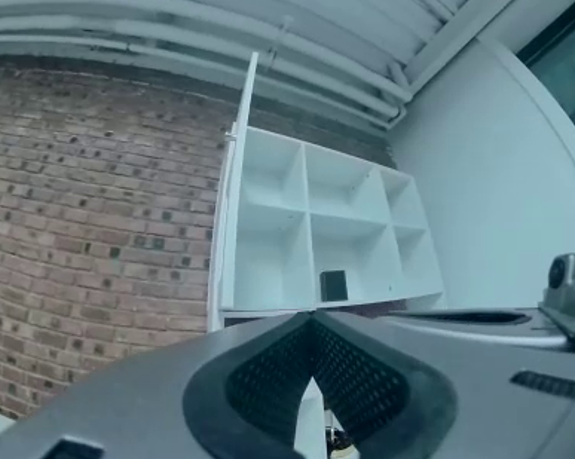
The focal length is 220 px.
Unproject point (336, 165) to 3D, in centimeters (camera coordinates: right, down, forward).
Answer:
(23.3, -30.4, 102.1)

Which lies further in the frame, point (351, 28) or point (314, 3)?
point (351, 28)

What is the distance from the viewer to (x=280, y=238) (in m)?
0.955

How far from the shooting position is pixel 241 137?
0.409 meters

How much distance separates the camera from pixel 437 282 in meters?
0.932

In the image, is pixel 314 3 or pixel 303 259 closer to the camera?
pixel 303 259

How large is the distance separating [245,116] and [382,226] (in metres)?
0.744

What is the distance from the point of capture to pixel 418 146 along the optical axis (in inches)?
56.11

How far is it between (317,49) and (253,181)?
2.715 ft

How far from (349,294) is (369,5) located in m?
1.756

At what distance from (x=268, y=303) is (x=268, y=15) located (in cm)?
167.1

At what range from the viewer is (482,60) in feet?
2.895

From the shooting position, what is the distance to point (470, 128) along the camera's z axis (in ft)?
3.396

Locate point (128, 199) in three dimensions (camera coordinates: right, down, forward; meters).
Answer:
(-0.661, -0.109, 0.830)

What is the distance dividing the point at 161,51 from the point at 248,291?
1340mm

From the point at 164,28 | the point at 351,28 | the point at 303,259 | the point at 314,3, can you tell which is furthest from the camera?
the point at 351,28

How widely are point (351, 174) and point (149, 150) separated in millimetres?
993

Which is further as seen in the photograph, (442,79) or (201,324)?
(442,79)

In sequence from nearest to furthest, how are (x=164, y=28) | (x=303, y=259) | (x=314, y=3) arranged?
(x=303, y=259)
(x=164, y=28)
(x=314, y=3)

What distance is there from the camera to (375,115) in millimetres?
1457

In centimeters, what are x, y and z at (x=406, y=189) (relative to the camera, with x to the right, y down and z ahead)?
(67.0, -21.8, 114.7)

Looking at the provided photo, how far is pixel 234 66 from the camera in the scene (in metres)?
1.114

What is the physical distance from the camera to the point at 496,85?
2.724 ft
